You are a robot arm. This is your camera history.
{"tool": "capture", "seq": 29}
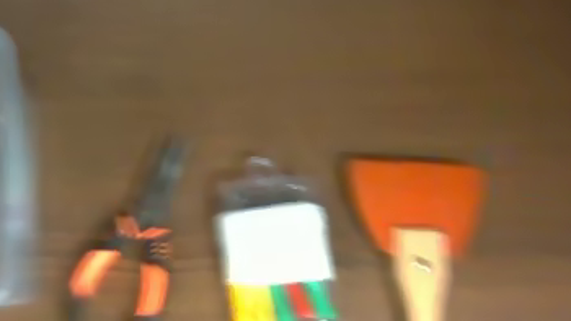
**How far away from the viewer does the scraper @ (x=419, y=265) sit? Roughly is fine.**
40 centimeters.

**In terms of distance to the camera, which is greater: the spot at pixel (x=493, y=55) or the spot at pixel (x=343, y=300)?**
The spot at pixel (x=493, y=55).

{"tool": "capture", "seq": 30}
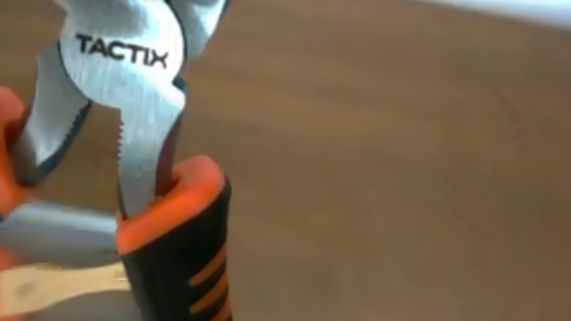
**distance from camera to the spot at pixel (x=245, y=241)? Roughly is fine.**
42 centimeters.

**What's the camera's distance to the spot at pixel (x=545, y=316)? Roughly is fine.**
43 centimeters.

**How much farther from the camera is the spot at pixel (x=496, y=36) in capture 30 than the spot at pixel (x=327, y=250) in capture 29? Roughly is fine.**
9 centimeters.

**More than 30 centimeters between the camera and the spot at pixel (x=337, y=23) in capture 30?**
Yes.

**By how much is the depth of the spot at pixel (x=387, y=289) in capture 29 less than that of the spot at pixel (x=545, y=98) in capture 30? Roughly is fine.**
8 centimeters.

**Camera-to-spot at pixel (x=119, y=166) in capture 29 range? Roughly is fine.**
40 centimeters.

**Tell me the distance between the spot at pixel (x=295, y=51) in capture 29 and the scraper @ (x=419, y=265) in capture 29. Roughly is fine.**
20 centimeters.

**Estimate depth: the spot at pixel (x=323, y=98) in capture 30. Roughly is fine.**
46 centimeters.

